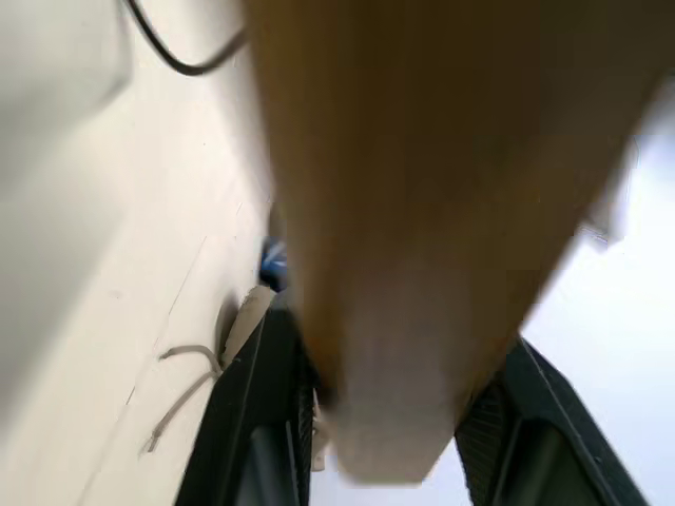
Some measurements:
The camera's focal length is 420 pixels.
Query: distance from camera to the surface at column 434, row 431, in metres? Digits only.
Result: 0.076
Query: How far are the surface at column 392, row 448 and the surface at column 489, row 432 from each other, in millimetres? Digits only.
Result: 26
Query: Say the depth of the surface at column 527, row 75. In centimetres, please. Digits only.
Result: 3.9
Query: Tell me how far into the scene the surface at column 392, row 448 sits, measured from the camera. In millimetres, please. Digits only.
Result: 85
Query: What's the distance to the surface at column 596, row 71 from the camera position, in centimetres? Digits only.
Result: 3.8
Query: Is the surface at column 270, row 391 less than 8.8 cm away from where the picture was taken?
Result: yes
